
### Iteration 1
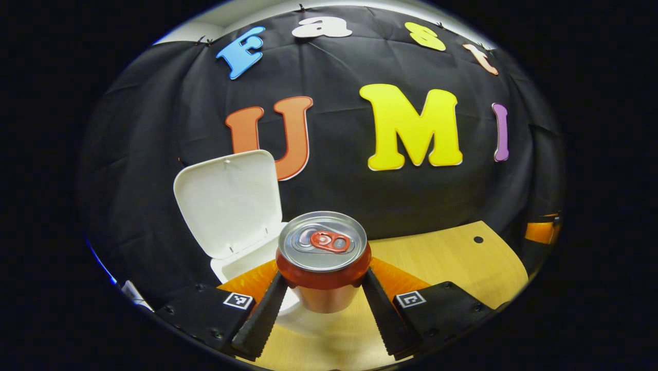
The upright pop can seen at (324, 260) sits 0.085 m from the camera.

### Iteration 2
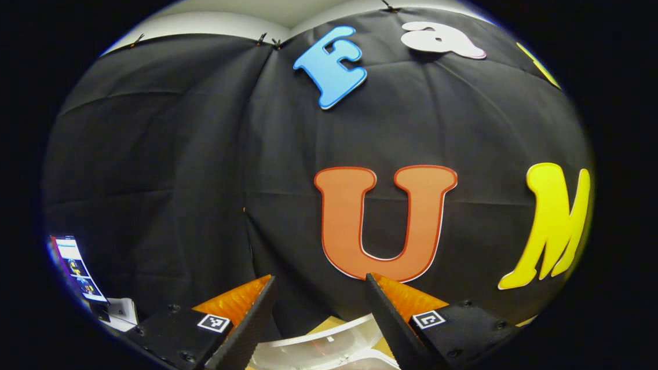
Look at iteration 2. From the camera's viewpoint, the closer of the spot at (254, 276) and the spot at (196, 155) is the spot at (196, 155).
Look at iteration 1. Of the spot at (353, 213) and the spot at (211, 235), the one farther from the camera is the spot at (353, 213).
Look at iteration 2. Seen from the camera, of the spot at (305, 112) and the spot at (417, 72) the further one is the spot at (305, 112).
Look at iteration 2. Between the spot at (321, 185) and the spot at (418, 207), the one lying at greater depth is the spot at (321, 185).
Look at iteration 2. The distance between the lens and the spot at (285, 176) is 0.479 m.
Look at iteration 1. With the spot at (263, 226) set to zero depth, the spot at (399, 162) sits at 0.142 m.
